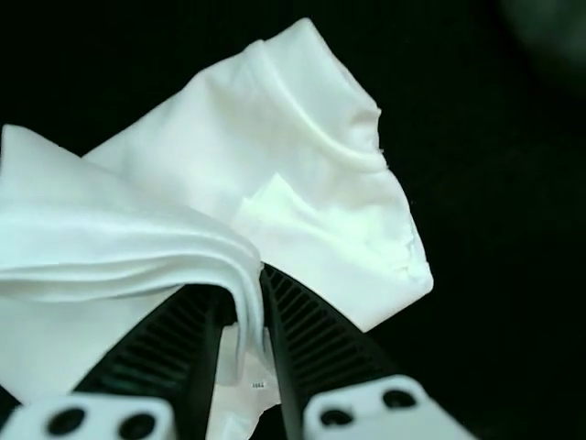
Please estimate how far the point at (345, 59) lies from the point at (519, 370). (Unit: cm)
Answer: Approx. 16.0 centimetres
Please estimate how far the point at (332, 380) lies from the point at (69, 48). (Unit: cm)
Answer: Approx. 16.2 centimetres
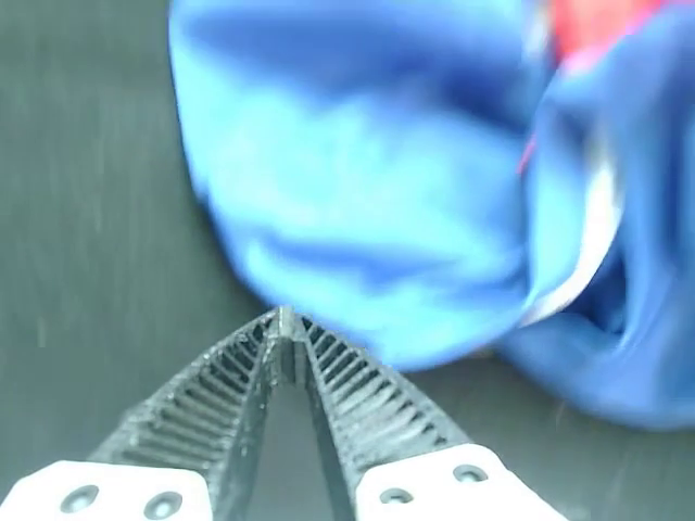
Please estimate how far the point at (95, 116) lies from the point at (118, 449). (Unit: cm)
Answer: Approx. 16.7 centimetres
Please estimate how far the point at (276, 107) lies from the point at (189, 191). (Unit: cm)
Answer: Approx. 5.3 centimetres
